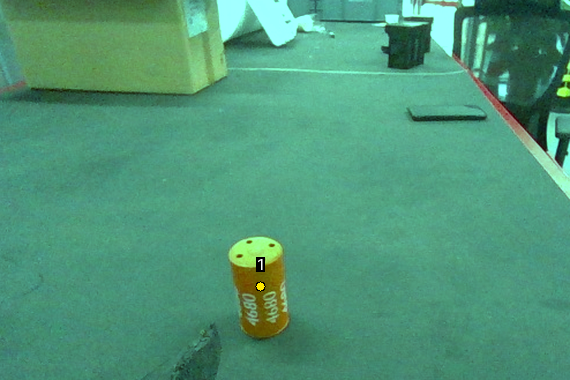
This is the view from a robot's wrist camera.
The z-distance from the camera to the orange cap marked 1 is 38.4 cm.
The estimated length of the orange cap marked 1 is 9.1 cm.
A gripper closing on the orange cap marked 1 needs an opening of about 4.2 cm.
